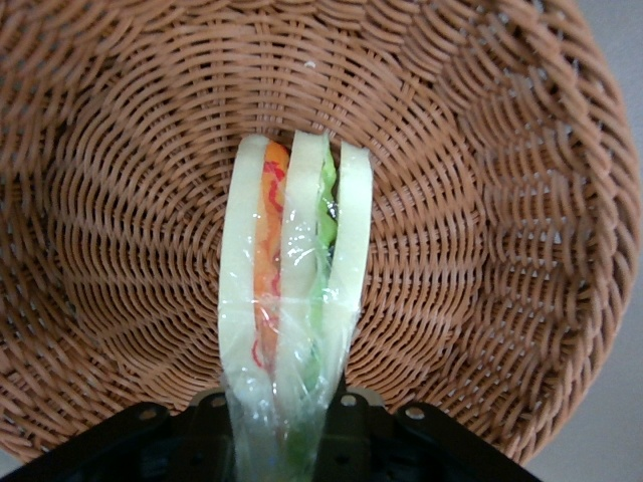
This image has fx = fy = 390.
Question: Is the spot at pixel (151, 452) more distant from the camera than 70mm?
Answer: Yes

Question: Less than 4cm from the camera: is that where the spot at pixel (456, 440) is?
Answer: No

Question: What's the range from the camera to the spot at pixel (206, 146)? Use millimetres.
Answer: Approx. 175mm

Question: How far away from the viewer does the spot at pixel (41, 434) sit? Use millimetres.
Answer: Approx. 190mm

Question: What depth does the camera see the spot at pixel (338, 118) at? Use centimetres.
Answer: Approx. 16.9cm

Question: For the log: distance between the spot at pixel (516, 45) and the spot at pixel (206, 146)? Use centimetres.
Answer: Approx. 12.7cm

